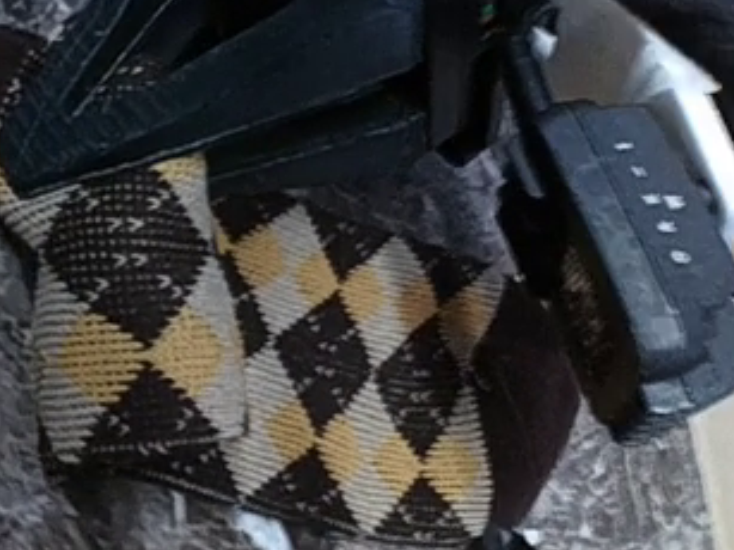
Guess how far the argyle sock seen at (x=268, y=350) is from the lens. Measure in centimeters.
Roughly 17.9 centimeters.
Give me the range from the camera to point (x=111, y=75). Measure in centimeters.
That's 14.5 centimeters.
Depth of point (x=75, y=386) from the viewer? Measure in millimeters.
That's 128 millimeters.
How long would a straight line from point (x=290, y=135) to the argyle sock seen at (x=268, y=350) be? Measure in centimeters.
Just about 5.0 centimeters.
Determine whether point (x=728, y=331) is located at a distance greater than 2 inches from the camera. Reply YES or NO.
YES
